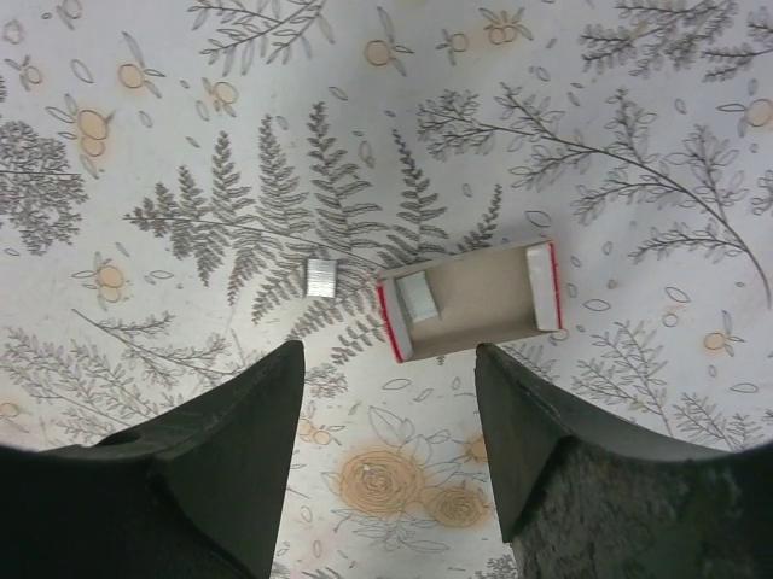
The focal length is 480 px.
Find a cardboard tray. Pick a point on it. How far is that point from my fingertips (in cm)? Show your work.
Where the fingertips would meet: at (388, 354), depth ≈ 14.9 cm
Cardboard tray: at (495, 294), depth ≈ 19.2 cm
Forward = object depth − fingertip depth = 19.2 − 14.9 = 4.3 cm
Right of the fingertips ≈ 4.3 cm
Down from the fingertips ≈ -1.9 cm
Total distance = √(forward² + right² + down²) = √(4.3² + 4.3² + (-1.9)²) = 6.4 cm
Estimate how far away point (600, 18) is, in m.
0.155
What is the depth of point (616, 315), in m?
0.194
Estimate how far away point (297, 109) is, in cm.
16.9
